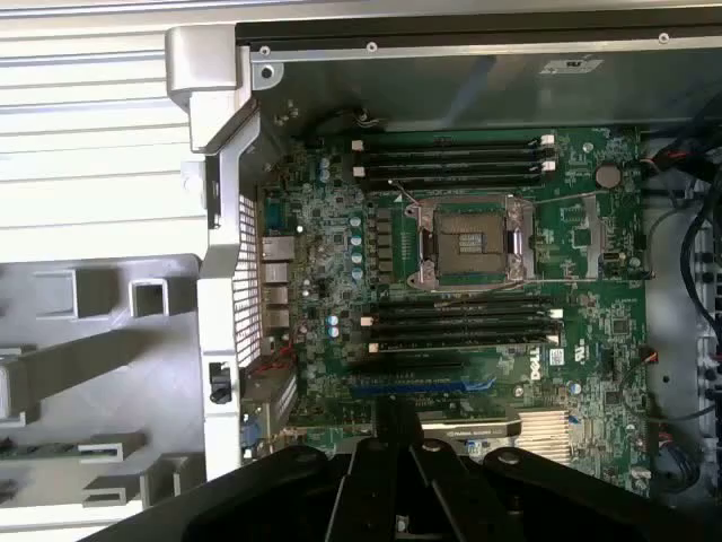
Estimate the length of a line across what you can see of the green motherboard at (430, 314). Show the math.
Physical span ≈ 29.3 cm
Opposite edges: (287, 318), (645, 309)
Span in the image = √((645 − 287)² + (318 − 309)²) = 358 px
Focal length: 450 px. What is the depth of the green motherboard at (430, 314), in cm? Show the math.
Distance from the camera = focal length × physical span ÷ span in the image = 450 × 29.3 ÷ 358 = 36.8 cm
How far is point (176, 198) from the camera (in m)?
0.369
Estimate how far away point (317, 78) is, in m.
0.236
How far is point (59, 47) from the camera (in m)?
0.367
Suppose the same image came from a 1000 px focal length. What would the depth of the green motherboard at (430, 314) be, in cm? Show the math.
Distance from the camera = focal length × physical span ÷ span in the image = 1000 × 29.3 ÷ 358 = 81.8 cm
